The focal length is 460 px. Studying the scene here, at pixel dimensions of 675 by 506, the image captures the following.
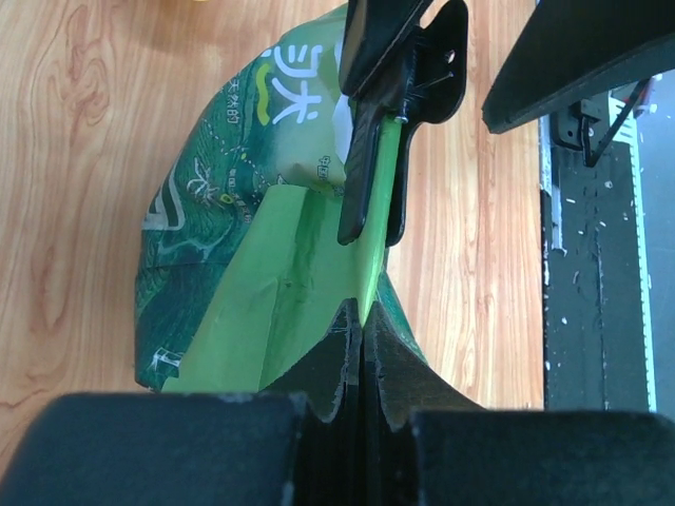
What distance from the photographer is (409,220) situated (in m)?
0.358

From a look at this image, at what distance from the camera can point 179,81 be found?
319mm

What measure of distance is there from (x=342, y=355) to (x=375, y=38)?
8.3 cm

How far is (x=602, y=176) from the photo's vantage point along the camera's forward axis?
1.420 feet

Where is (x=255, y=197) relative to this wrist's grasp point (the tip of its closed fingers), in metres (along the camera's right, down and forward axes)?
(-0.042, -0.042, 0.041)

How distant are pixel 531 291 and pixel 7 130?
39.1 cm

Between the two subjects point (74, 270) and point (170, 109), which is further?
point (170, 109)

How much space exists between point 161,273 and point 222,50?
0.649 feet

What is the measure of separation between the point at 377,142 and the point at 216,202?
3.73 inches

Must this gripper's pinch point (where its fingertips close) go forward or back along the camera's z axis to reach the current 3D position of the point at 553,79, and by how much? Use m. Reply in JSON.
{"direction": "back", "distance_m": 0.018}

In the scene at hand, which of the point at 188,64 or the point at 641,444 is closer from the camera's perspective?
the point at 641,444

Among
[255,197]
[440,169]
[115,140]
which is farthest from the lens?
[440,169]

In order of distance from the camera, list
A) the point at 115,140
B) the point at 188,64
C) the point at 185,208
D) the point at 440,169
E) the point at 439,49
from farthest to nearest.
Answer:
the point at 440,169 → the point at 188,64 → the point at 115,140 → the point at 185,208 → the point at 439,49

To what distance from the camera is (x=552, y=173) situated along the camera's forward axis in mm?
417

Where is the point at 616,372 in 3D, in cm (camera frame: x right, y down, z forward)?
(25.2, 10.8, 39.3)

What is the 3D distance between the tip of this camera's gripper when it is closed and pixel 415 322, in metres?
0.204

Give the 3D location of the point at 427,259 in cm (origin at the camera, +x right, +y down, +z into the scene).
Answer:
(7.2, 0.5, 35.6)

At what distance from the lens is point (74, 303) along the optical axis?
10.78 inches

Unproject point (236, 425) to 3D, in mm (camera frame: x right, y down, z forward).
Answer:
(-7, 12, 33)

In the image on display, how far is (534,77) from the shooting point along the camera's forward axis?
141mm

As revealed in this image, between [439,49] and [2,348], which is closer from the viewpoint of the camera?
[439,49]

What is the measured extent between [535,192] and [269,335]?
1.078 ft

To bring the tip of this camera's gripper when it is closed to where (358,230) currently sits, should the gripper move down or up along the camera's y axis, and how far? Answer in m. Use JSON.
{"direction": "up", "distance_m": 0.025}

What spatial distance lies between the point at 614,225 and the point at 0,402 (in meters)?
0.494

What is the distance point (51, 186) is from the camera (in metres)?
0.282

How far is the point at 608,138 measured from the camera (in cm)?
43.2

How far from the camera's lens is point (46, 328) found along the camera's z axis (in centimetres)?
26.7
